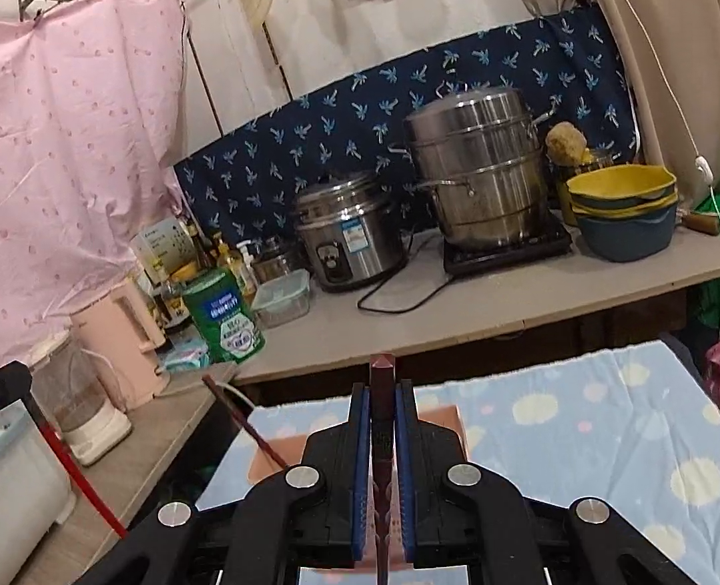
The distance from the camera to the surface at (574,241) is 0.834 metres.
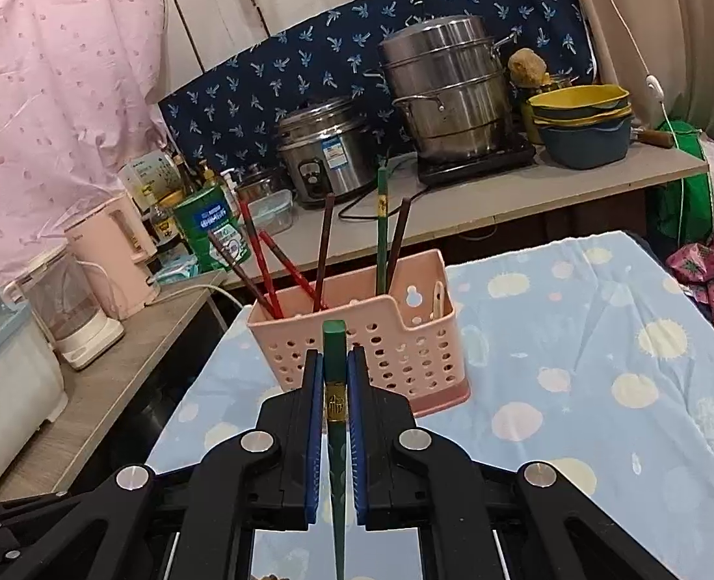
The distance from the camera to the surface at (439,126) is 0.822 metres.
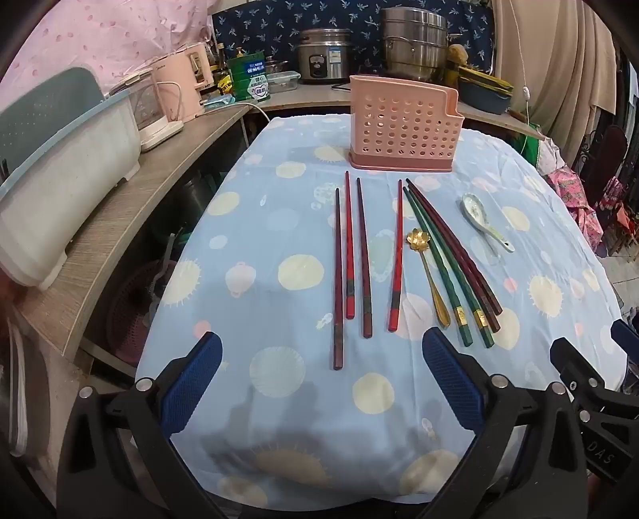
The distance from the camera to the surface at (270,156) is 0.409 metres.
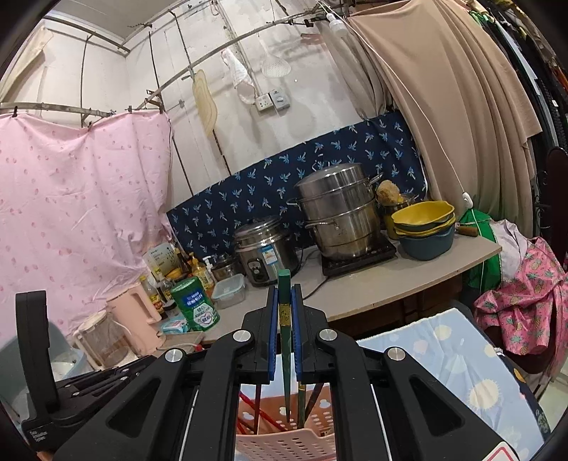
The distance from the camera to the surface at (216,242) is 1.249 metres.
